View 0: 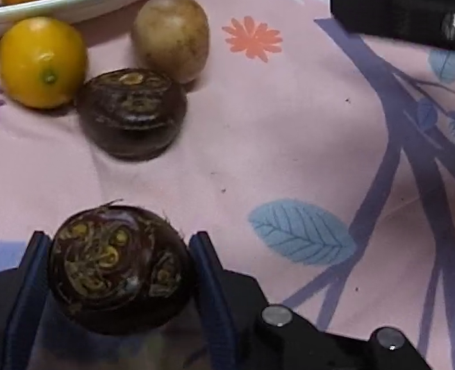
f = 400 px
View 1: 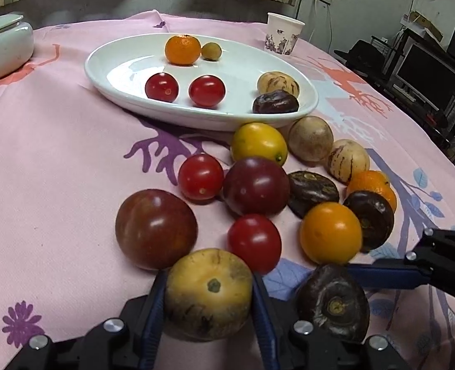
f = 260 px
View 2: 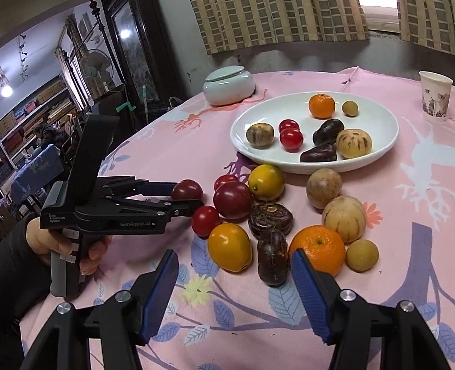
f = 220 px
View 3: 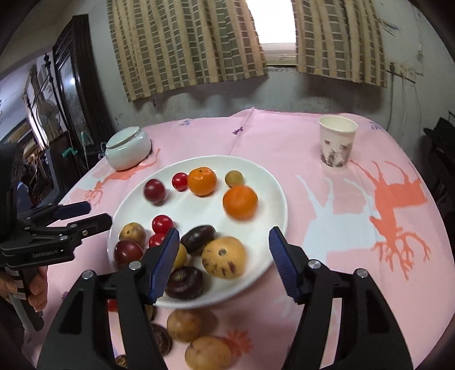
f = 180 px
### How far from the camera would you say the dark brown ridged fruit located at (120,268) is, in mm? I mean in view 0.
100 millimeters

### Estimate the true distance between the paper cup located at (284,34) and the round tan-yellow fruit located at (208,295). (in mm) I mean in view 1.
468 millimeters

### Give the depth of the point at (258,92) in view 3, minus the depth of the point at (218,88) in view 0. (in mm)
649 millimeters

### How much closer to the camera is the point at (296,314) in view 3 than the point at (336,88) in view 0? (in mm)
71 millimeters

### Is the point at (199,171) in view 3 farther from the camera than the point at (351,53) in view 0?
yes

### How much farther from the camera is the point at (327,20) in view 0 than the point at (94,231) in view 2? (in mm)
71 millimeters

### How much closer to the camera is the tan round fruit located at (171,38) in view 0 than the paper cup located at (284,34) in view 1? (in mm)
258 millimeters

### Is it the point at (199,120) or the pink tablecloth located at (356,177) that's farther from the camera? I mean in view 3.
the point at (199,120)

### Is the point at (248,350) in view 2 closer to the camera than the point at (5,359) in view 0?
no

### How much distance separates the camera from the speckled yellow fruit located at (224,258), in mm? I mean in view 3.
157 millimeters

